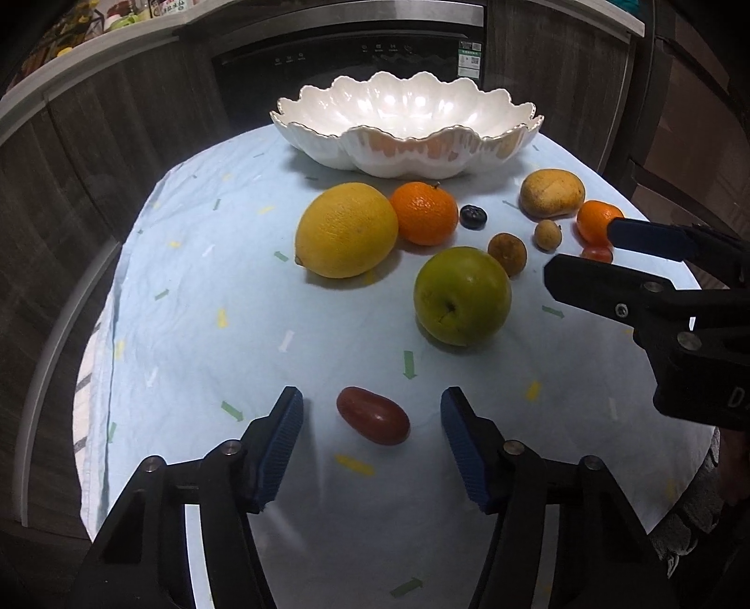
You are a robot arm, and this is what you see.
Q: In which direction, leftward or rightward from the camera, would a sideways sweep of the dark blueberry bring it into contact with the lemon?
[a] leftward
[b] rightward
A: a
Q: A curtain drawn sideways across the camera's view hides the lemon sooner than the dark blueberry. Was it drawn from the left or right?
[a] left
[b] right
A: a
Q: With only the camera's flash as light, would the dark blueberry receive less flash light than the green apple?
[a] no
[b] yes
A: b
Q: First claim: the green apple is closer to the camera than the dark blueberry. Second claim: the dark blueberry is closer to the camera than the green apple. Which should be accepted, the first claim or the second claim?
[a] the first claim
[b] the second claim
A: a
